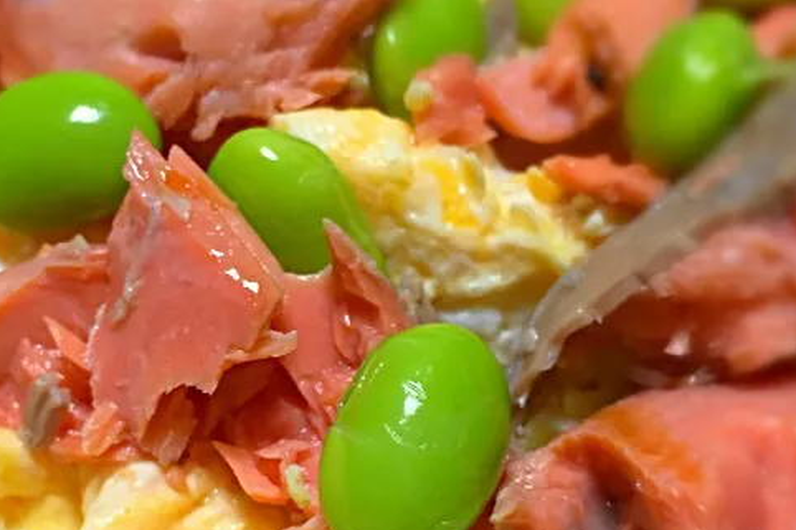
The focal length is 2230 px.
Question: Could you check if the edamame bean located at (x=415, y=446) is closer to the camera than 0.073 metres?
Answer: no

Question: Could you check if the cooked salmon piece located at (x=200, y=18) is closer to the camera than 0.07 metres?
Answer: no

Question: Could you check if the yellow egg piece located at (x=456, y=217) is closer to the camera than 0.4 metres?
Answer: yes

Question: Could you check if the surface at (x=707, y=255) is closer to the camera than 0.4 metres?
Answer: yes

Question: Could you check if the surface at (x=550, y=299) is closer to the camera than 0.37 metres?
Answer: yes

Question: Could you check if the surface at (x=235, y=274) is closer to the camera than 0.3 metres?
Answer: yes

